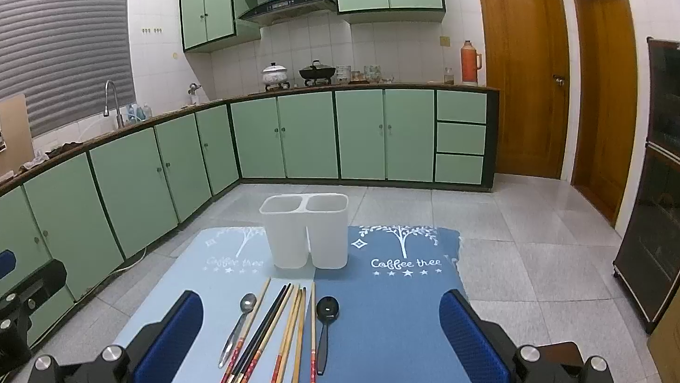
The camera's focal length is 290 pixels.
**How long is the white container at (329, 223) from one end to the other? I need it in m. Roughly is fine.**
Estimated 0.14 metres.

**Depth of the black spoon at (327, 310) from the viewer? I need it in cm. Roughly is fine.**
Around 42 centimetres.

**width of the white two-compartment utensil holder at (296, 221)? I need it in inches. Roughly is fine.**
Around 6 inches across.

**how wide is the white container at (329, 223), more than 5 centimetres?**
Yes.

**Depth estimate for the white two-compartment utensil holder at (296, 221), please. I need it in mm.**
Estimated at 488 millimetres.

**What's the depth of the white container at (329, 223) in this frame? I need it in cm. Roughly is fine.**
Roughly 48 centimetres.

